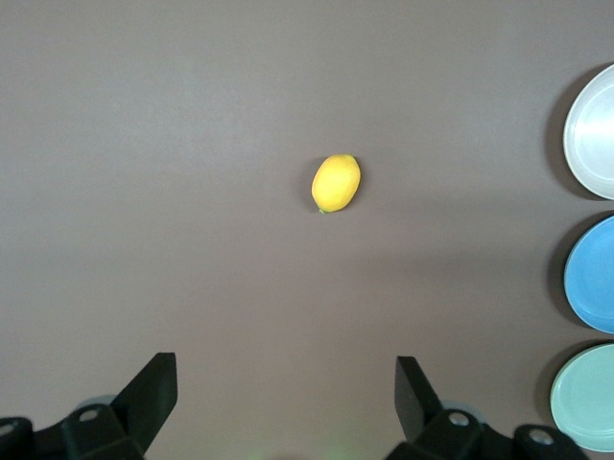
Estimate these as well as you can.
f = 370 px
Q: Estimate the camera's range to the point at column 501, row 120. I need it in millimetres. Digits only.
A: 547
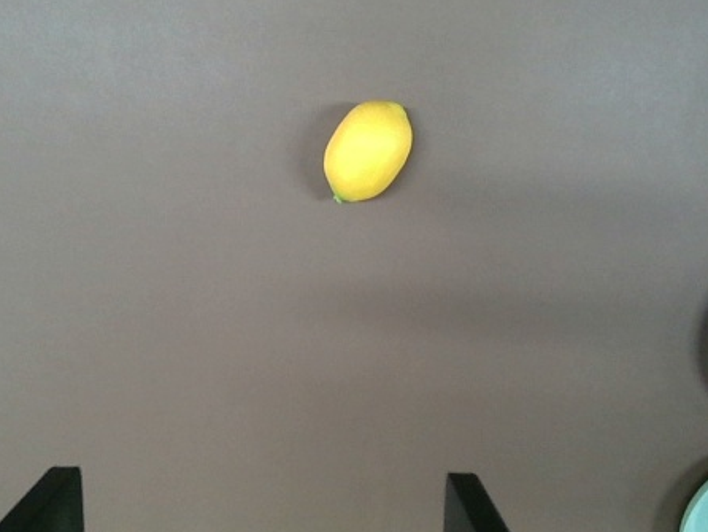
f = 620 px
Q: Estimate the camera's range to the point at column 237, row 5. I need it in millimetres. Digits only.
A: 507
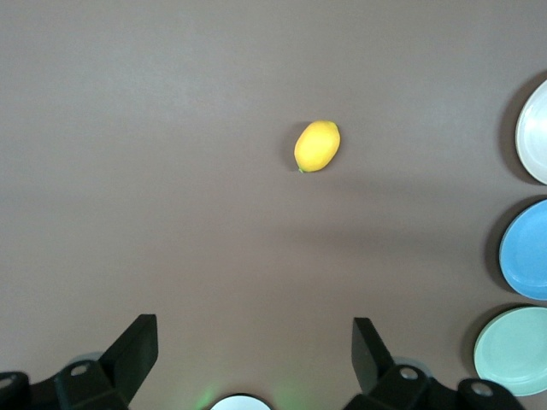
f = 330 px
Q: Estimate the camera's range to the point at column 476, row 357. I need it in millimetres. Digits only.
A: 640
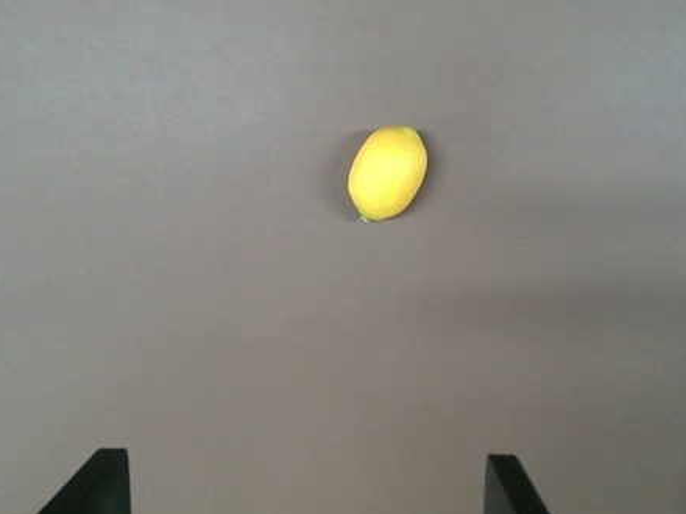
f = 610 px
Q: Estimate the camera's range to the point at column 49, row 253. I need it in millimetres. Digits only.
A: 610
